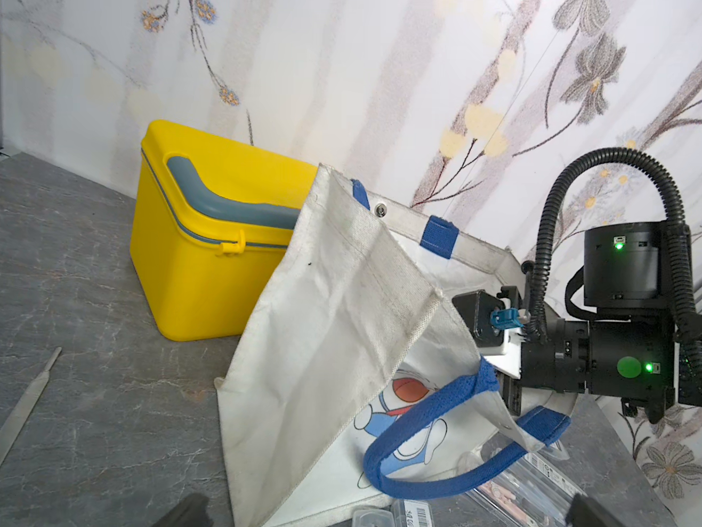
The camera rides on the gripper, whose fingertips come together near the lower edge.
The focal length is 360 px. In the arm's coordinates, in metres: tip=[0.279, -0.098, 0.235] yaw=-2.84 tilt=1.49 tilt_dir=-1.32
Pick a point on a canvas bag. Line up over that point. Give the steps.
Canvas bag: at (354, 328)
Spot straight below the gripper: below the image
Gap right in the image ~ -0.003 m
Gap up in the image ~ 0.116 m
Image right, in the arm's axes = (cos(yaw), sin(yaw)) = (cos(-2.84), sin(-2.84)) = (-0.955, -0.297)
Image up, in the arm's axes = (-sin(yaw), cos(yaw)) = (0.297, -0.955)
Move = gap right * image right + gap up * image up = -0.003 * (-0.955, -0.297) + 0.116 * (0.297, -0.955) = (0.037, -0.110) m
Target = tip + move = (0.279, -0.098) + (0.037, -0.110) = (0.316, -0.208) m
Length of the move = sqrt(0.037**2 + (-0.110)**2) = 0.116 m
Lined up before the move (within 0.02 m)? 0.116 >= 0.02, so no
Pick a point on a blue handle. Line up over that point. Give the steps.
Blue handle: at (546, 424)
Spot straight below the gripper: below the image
Gap right in the image ~ 0.194 m
Gap up in the image ~ 0.154 m
Image right, in the arm's axes = (cos(yaw), sin(yaw)) = (cos(-2.84), sin(-2.84)) = (-0.955, -0.297)
Image up, in the arm's axes = (-sin(yaw), cos(yaw)) = (0.297, -0.955)
Move = gap right * image right + gap up * image up = 0.194 * (-0.955, -0.297) + 0.154 * (0.297, -0.955) = (-0.140, -0.205) m
Target = tip + move = (0.279, -0.098) + (-0.140, -0.205) = (0.139, -0.303) m
Length of the move = sqrt((-0.140)**2 + (-0.205)**2) = 0.248 m
Lined up before the move (within 0.02 m)? 0.248 >= 0.02, so no
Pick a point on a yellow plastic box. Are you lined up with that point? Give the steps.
Yellow plastic box: at (222, 193)
Spot straight below the gripper: below the image
Gap right in the image ~ -0.123 m
Gap up in the image ~ 0.251 m
Image right, in the arm's axes = (cos(yaw), sin(yaw)) = (cos(-2.84), sin(-2.84)) = (-0.955, -0.297)
Image up, in the arm's axes = (-sin(yaw), cos(yaw)) = (0.297, -0.955)
Move = gap right * image right + gap up * image up = -0.123 * (-0.955, -0.297) + 0.251 * (0.297, -0.955) = (0.192, -0.203) m
Target = tip + move = (0.279, -0.098) + (0.192, -0.203) = (0.471, -0.301) m
Length of the move = sqrt(0.192**2 + (-0.203)**2) = 0.279 m
Lined up (within 0.02 m)? 0.279 >= 0.02, so no
